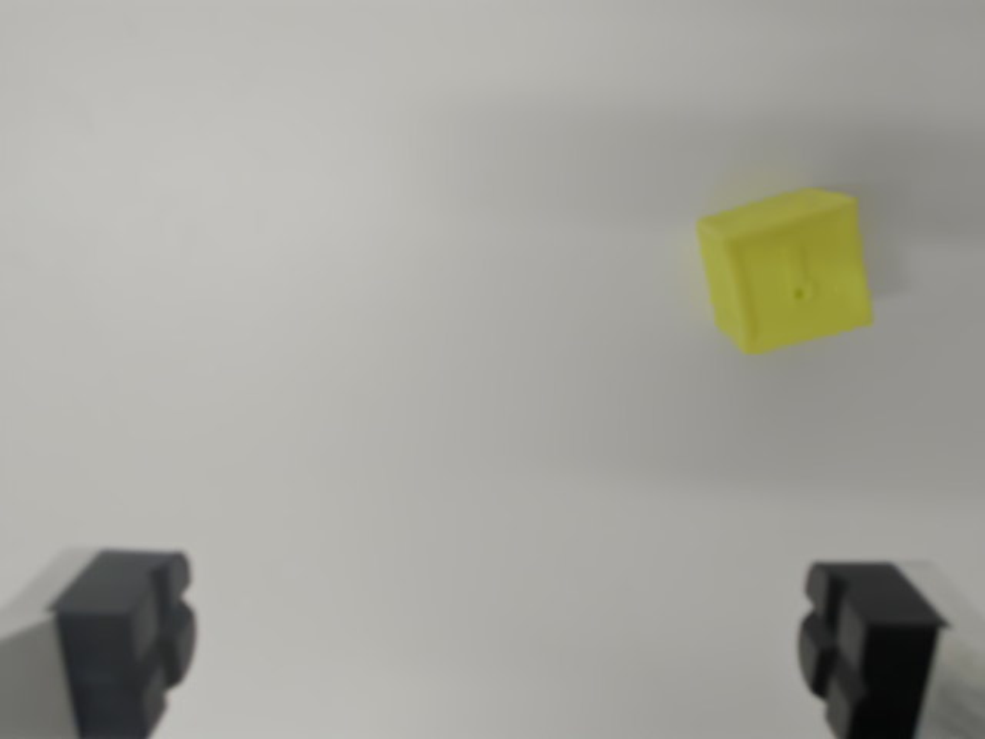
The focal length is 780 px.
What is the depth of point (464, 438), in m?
0.403
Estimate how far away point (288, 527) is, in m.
0.419
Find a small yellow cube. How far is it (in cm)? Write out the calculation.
Position in the image: (785, 270)
Endpoints: (773, 197), (802, 340)
Apparent size = √((802 − 773)² + (340 − 197)²) = 146 px
Actual size ≈ 6.7 cm
Depth = focal length × actual size / apparent size = 780 × 6.7 / 146 = 35.8 cm
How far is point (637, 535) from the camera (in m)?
0.418
